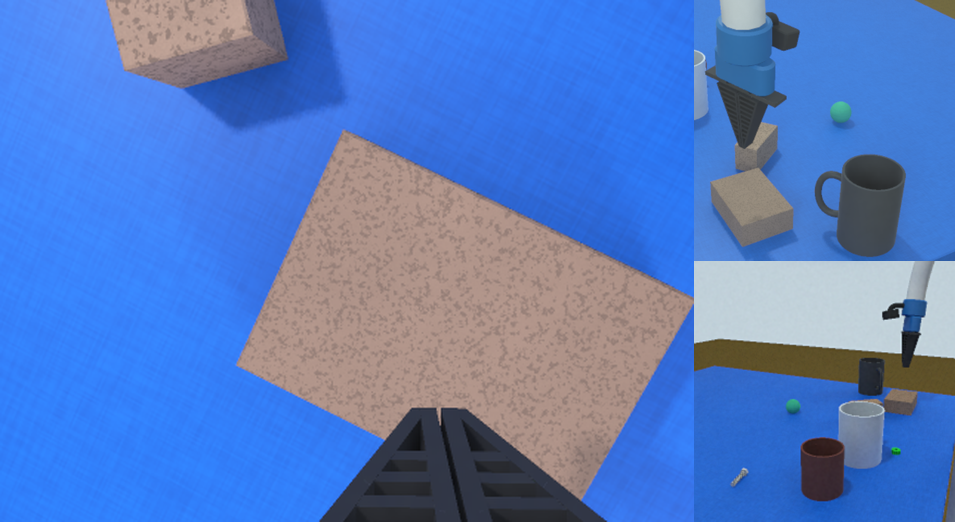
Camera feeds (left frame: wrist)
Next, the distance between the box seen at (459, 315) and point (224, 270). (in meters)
About 0.09 meters.

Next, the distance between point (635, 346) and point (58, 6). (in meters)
About 0.22 meters.

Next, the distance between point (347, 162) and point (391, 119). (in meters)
About 0.04 meters.

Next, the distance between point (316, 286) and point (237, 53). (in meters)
About 0.07 meters.

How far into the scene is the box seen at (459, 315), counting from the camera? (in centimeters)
About 21 centimeters.

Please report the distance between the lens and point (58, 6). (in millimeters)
About 257 millimeters.

